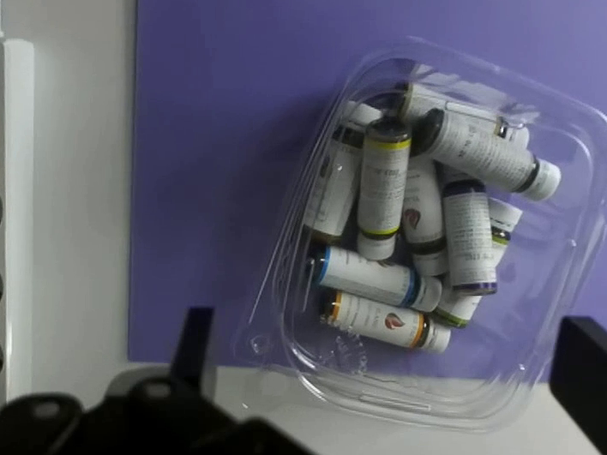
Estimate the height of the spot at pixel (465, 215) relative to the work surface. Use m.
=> 0.036 m
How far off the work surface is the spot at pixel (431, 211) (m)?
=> 0.027 m
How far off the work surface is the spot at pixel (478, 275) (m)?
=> 0.049 m
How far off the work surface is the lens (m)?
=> 0.364 m
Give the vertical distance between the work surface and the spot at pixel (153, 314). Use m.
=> 0.000 m
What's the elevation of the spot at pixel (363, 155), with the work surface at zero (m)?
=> 0.034 m
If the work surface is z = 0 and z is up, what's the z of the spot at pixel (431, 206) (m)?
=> 0.027 m
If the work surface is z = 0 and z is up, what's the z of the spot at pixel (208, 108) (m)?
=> 0.000 m
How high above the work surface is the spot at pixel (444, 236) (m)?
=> 0.026 m
